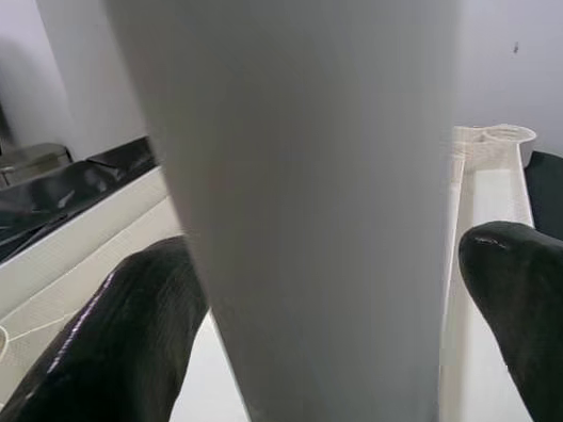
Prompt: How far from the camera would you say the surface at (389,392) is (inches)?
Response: roughly 2.7in

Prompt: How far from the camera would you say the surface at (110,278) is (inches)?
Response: roughly 3.0in

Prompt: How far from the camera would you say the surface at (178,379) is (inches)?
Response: roughly 2.9in

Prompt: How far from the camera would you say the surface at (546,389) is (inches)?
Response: roughly 2.7in

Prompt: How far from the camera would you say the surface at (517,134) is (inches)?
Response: roughly 17.9in

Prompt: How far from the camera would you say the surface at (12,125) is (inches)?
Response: roughly 37.4in

